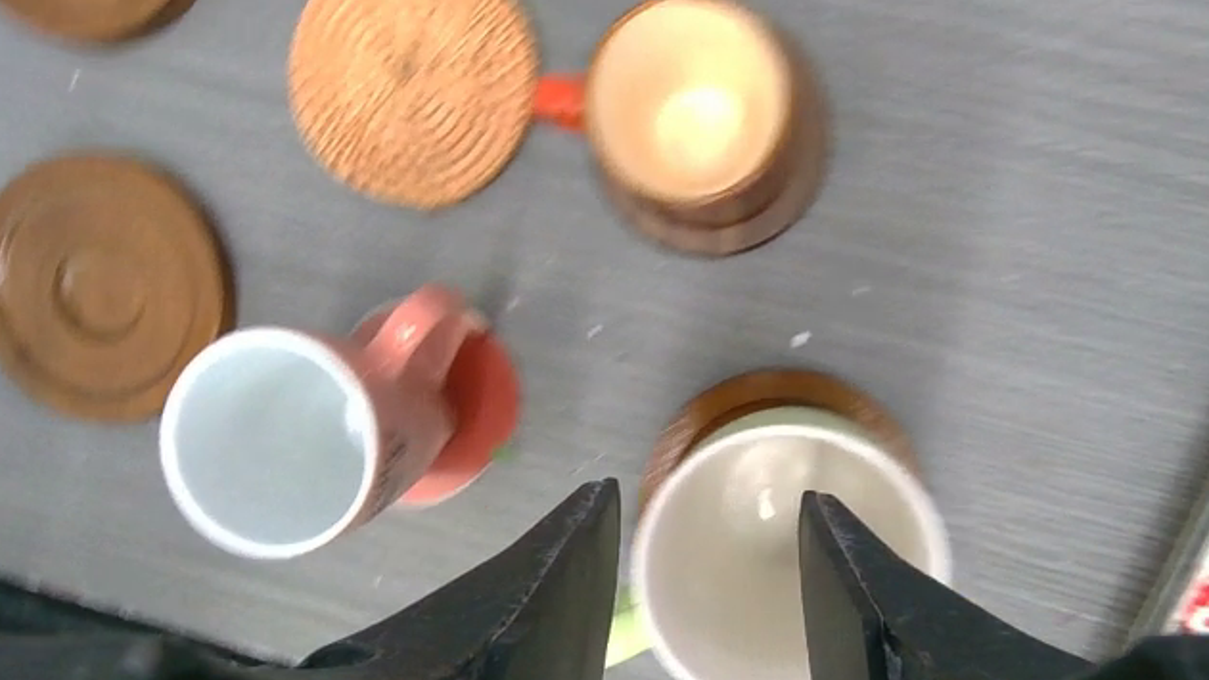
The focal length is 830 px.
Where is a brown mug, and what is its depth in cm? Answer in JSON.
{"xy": [694, 102], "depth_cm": 25.4}
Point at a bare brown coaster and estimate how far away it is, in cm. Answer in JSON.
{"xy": [96, 265], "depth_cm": 33.5}
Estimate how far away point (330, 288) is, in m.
0.336
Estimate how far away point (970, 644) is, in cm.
7.9
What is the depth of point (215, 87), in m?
0.331
